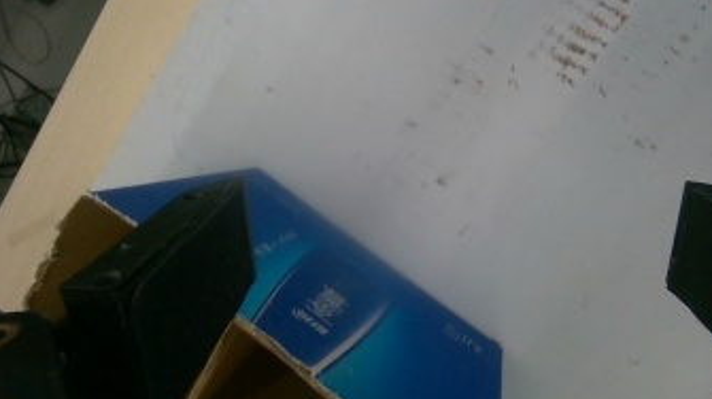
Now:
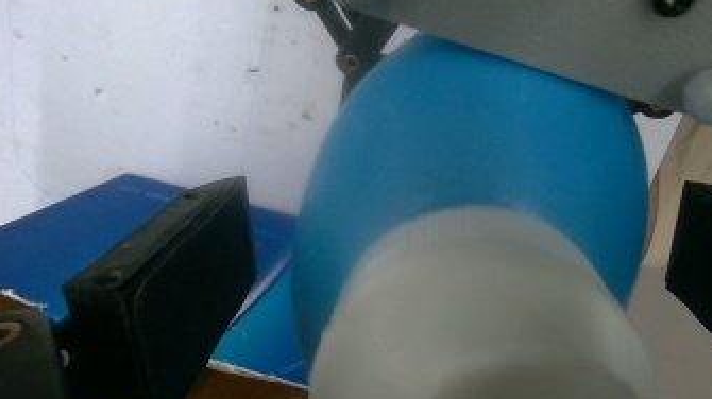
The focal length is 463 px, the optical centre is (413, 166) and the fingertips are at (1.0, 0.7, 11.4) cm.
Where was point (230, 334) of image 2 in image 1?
[337, 368]
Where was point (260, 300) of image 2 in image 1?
[364, 339]
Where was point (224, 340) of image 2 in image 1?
[333, 370]
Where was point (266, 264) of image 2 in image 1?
[368, 307]
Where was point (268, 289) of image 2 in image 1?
[370, 333]
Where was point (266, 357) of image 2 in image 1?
out of view
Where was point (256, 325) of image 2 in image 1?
[360, 366]
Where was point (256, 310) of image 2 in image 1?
[360, 351]
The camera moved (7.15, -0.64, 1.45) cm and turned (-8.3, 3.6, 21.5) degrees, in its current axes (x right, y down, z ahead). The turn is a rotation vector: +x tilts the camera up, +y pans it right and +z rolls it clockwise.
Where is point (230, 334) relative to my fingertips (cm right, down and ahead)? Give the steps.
In image 1: (337, 368)
Lens distortion: small
With the camera's turn undone = (337, 368) rotated by (8.3, -3.6, -21.5) degrees = (376, 313)
Parallax in x = 376 - 230 = 146 px
Pixels from centre = 376 - 413 = -37 px
Depth = (focal length * move right - pixels from centre * move ahead) / parallax = (463 * 7.15 - (-37) * 1.45) / 146 = (3310.45 - (-53.65)) / 146 = 3364.1 / 146 = 23.0 cm
Right of the camera = (x - centre x) * depth / focal length = (230 - 413) * 23.0 / 463 = -9.1 cm
Down from the camera = (y - centre y) * depth / focal length = (334 - 166) * 23.0 / 463 = 8.3 cm
From the fingertips = (right, down, depth) - fingertips = (-9.1, 8.3, 23.0) - (1.0, 0.7, 11.4) = (-10.1, 7.6, 11.6) cm
Between the fingers? no
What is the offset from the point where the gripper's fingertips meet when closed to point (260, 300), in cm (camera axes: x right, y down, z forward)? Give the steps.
In image 1: (364, 339)
Lens distortion: small
With the camera's turn undone = (364, 339) rotated by (8.3, -3.6, -21.5) degrees = (390, 279)
Parallax in x = 390 - 260 = 130 px
Pixels from centre = 390 - 413 = -23 px
Depth = (focal length * move right - pixels from centre * move ahead) / parallax = (463 * 7.15 - (-23) * 1.45) / 130 = (3310.45 - (-33.35)) / 130 = 3343.8 / 130 = 25.7 cm
Right of the camera = (x - centre x) * depth / focal length = (260 - 413) * 25.7 / 463 = -8.5 cm
Down from the camera = (y - centre y) * depth / focal length = (300 - 166) * 25.7 / 463 = 7.4 cm
From the fingertips = (right, down, depth) - fingertips = (-8.5, 7.4, 25.7) - (1.0, 0.7, 11.4) = (-9.5, 6.7, 14.3) cm
Between the fingers? no
